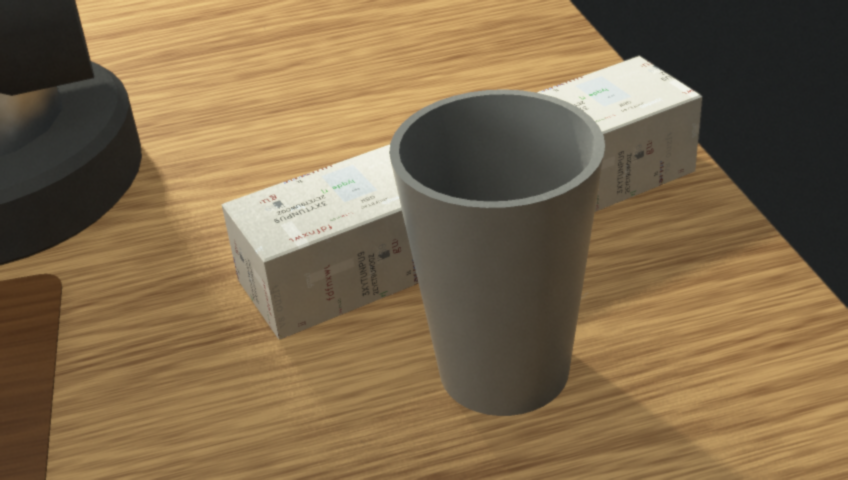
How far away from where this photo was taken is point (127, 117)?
50.6 cm

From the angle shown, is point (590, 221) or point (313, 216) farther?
point (313, 216)

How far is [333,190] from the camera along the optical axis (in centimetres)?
43.4

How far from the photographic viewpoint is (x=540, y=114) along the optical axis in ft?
1.220

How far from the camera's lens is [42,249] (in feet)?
1.564

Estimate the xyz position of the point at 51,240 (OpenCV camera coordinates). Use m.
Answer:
(-0.154, 0.000, 0.476)

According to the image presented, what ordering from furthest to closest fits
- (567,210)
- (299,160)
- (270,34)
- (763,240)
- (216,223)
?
(270,34) > (299,160) > (216,223) > (763,240) > (567,210)

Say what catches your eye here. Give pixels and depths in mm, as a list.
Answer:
- cup (500, 250): 336 mm

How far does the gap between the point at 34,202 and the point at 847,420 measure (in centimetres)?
31.7

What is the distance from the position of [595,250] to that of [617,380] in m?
0.073

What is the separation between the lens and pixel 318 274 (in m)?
0.419

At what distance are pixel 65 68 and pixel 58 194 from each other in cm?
5.1

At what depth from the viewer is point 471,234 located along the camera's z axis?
33.3cm

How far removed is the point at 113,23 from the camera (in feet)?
2.124

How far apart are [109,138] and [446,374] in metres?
0.193

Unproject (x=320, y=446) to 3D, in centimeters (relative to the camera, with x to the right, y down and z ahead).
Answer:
(-3.5, 6.9, 38.4)

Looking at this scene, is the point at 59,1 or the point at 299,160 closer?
the point at 59,1

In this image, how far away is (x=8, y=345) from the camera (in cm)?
43.3
